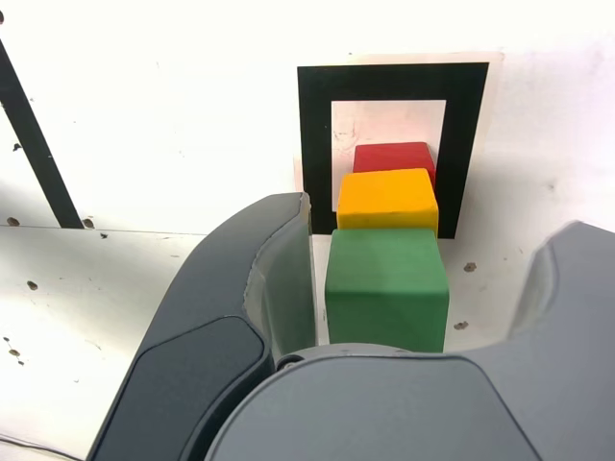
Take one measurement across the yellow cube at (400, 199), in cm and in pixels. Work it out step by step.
Real size ≈ 3.9 cm
Edges: (339, 194), (437, 203)
Apparent size = √((437 − 339)² + (203 − 194)²) = 98 px
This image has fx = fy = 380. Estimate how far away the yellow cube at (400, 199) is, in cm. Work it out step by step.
Depth = focal length × real size ÷ apparent size = 380 × 3.9 ÷ 98 = 15.1 cm
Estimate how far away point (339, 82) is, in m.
0.200
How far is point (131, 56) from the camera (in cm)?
20.8
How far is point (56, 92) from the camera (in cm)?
22.6
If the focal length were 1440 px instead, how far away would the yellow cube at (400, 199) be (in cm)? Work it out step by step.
Depth = focal length × real size ÷ apparent size = 1440 × 3.9 ÷ 98 = 57.3 cm
